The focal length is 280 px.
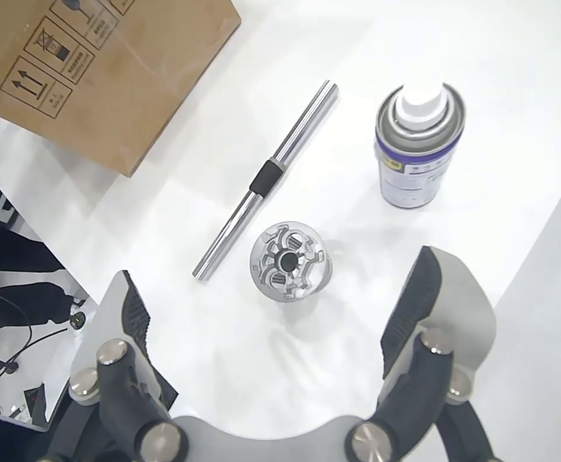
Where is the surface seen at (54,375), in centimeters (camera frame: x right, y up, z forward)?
(-61.1, -39.1, 73.4)

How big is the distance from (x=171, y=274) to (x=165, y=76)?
0.222m

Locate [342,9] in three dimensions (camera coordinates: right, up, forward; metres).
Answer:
(0.065, 0.236, 0.295)

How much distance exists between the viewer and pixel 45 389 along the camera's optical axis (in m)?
0.736

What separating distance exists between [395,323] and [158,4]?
33.9 cm

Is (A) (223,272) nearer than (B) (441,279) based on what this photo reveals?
No

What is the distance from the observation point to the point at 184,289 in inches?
11.79

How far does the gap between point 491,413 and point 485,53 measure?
0.793 meters

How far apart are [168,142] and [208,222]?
0.127 meters

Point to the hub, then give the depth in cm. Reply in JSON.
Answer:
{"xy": [290, 269], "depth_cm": 20.4}

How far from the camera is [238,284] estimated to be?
27.7 centimetres

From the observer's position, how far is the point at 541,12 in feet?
0.720

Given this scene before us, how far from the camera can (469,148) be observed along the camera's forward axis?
22.3 cm

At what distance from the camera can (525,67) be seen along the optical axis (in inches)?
8.57

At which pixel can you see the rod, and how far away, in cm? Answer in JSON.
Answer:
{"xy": [265, 179], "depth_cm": 27.2}

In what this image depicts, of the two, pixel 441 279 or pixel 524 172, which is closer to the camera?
pixel 441 279

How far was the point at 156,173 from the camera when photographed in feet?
1.147

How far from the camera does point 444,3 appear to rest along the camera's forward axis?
25.3cm
